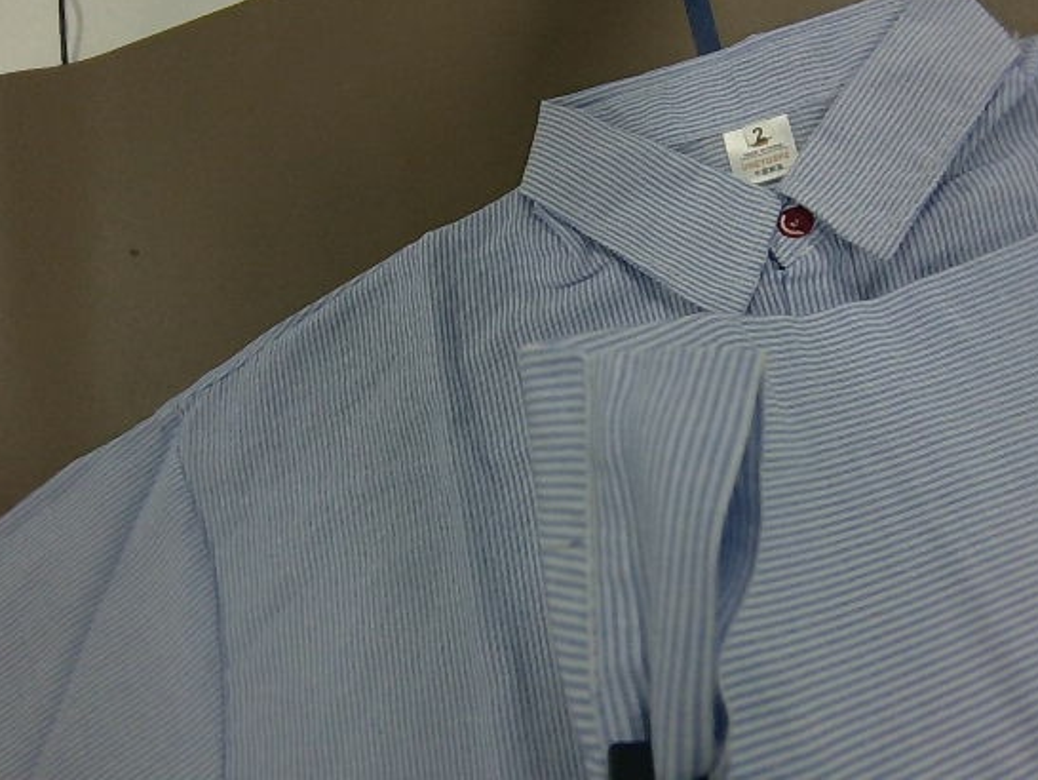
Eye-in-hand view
> At which pixel can you see a red button, and how far away, in millimetres?
797,223, 328 mm
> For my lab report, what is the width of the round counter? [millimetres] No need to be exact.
There isn't a round counter in this view.
> Give a pixel on the gripped cuff, and its distance along the optical axis in millimetres.
654,436, 180 mm
> Tell me how wide the neck label is. [millimetres] No need to be exact.
The neck label has a width of 27 mm.
